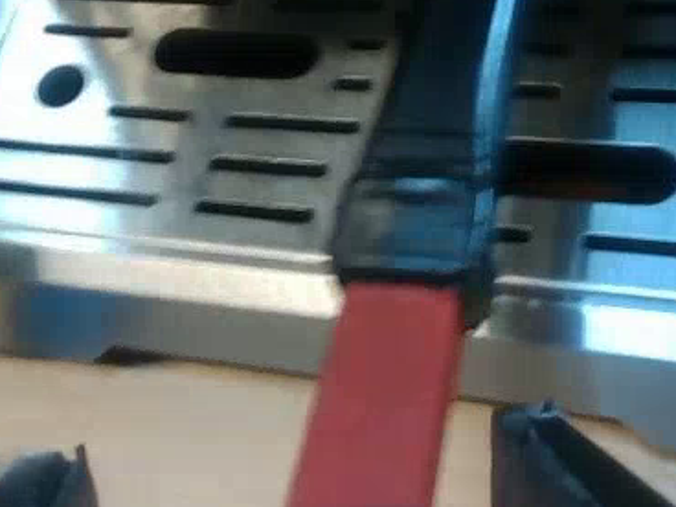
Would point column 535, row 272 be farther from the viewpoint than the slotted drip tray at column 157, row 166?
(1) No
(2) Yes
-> (1) No
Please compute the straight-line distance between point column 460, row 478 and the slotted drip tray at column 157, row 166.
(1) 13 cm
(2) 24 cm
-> (1) 13 cm
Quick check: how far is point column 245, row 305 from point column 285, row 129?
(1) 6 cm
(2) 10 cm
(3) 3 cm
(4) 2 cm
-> (1) 6 cm
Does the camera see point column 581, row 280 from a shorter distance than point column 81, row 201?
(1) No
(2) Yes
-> (2) Yes
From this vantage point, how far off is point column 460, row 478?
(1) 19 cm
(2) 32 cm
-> (2) 32 cm
